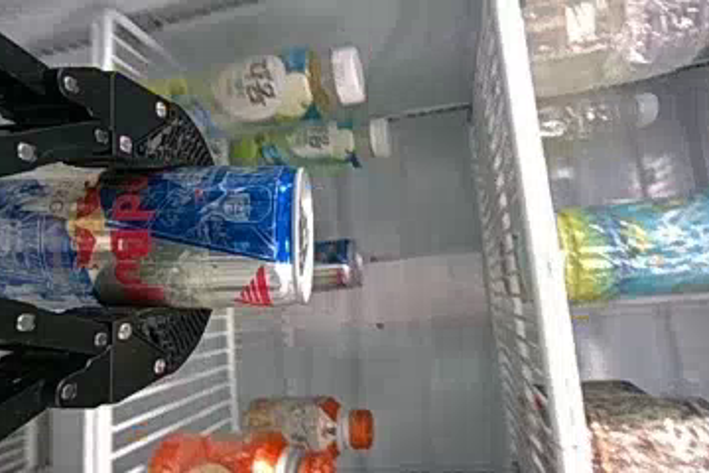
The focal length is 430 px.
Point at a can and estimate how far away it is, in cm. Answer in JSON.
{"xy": [339, 265], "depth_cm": 42.4}
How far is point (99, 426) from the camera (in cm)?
27.5
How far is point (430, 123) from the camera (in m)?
0.58
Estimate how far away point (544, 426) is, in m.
0.28
